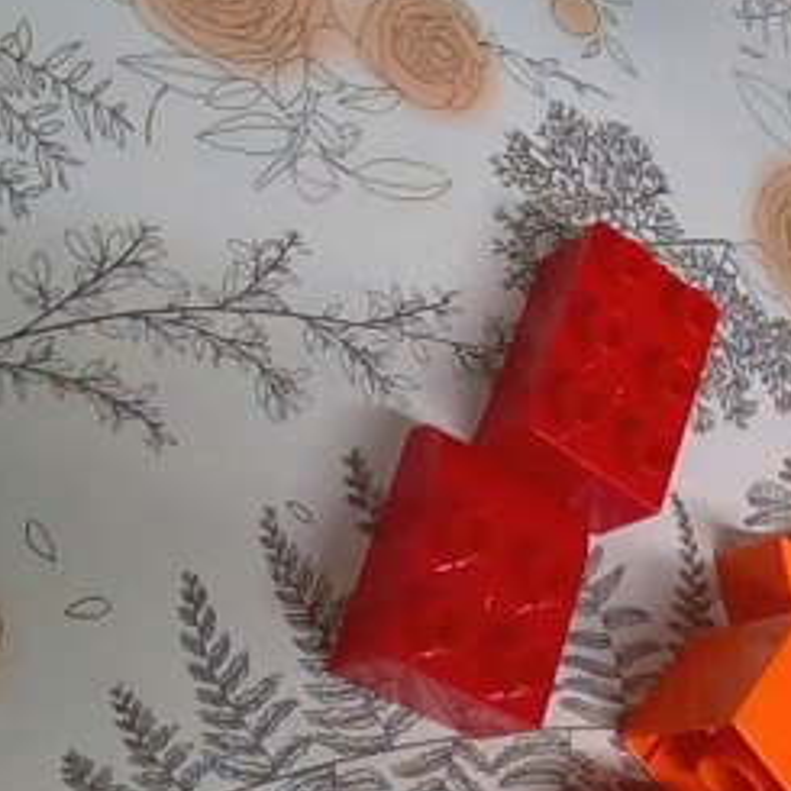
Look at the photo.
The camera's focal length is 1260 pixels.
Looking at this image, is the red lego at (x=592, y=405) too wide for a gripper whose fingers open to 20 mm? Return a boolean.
True
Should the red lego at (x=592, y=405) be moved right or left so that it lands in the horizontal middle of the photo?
left
